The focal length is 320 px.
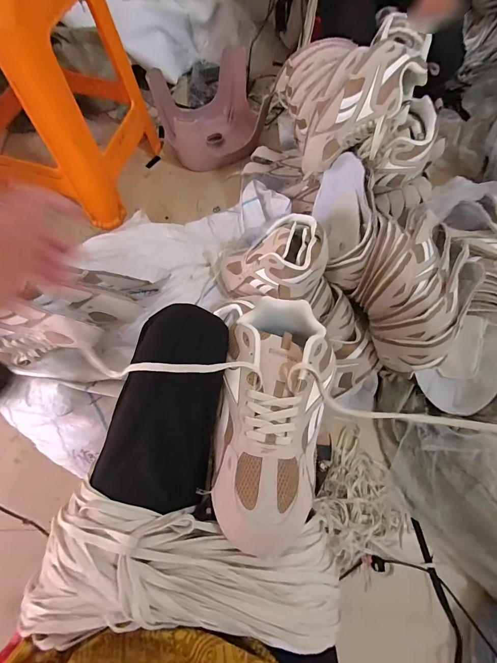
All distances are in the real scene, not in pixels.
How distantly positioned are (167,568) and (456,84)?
4.975 feet

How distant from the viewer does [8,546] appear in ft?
2.06

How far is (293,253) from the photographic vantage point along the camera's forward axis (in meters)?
0.64

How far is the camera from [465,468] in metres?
0.63

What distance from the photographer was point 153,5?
1015 millimetres

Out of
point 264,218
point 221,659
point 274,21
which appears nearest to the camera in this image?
point 221,659

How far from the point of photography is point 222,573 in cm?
30.6

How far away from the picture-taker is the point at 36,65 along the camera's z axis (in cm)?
58.2

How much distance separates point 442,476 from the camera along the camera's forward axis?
0.64 metres

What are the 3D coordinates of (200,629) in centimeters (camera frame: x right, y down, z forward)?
(-4.3, 26.8, 28.9)

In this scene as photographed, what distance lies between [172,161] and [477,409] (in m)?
1.06

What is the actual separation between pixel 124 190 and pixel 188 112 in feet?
1.00

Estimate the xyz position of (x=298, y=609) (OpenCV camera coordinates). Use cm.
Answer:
(4.6, 25.6, 29.6)

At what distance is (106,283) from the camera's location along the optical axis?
59.8cm

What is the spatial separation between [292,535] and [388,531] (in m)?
0.46

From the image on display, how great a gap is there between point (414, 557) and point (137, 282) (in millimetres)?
771

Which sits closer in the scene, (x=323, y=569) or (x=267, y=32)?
(x=323, y=569)

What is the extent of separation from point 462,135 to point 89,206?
3.775 feet

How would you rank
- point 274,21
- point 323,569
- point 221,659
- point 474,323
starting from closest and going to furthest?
point 221,659
point 323,569
point 474,323
point 274,21

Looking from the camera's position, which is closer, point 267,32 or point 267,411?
point 267,411

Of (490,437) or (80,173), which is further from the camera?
(80,173)

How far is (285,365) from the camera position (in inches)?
14.45

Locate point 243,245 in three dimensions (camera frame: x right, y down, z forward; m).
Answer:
(-0.013, -0.217, 0.807)
